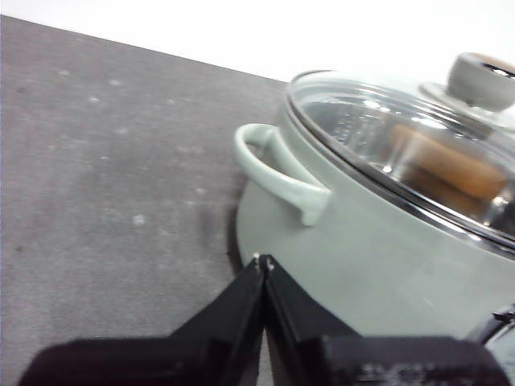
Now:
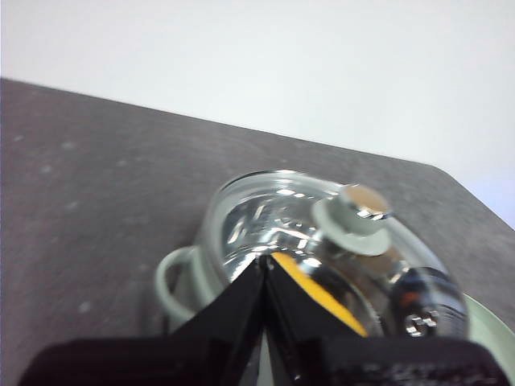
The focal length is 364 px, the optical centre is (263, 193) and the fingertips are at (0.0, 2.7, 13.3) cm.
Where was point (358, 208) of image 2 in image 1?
[492, 66]
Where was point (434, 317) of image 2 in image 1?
out of view
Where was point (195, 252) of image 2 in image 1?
[276, 132]
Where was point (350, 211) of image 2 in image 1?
[483, 69]
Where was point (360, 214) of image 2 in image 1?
[496, 71]
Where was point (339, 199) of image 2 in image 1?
[463, 59]
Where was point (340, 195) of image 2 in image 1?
[463, 58]
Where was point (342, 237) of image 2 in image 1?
[468, 108]
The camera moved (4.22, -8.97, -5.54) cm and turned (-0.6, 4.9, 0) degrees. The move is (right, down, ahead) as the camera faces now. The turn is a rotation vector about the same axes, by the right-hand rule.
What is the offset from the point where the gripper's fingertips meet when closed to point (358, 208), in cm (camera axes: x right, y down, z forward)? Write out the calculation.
Same point in image 1: (492, 66)
Lens distortion: small
Without the rotation = (492, 66) rotated by (0.6, -4.9, 0) degrees = (451, 68)
Parallax in y = 68 - 208 = -140 px
Pixels from centre = 68 - 193 = -125 px
Depth = (focal length * move down - pixels from centre * move ahead) / parallax = (364 * (-8.97) - (-125) * (-5.54)) / (-140) = (-3265.08 - 692.5) / (-140) = -3957.58 / (-140) = 28.3 cm
Right of the camera = (x - centre x) * depth / focal length = (358 - 263) * 28.3 / 364 = 7.4 cm
Down from the camera = (y - centre y) * depth / focal length = (208 - 193) * 28.3 / 364 = 1.2 cm
Offset = (right, down, depth) - fingertips = (7.4, 1.2, 28.3) - (0.0, 2.7, 13.3) = (7.4, -1.5, 15.0) cm
Would closing now pinch that exact spot? no
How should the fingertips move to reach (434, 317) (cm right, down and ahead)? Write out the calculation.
Same point in image 1: out of view, so can't triangulate
Depth by eye ~ 32.6 cm
Right of the camera ~ 15.2 cm
Down from the camera ~ 11.0 cm
Offset = (right, down, depth) - fingertips = (15.2, 11.0, 32.6) - (0.0, 2.7, 13.3) = (15.2, 8.3, 19.3) cm
Would closing now pinch that exact spot? no
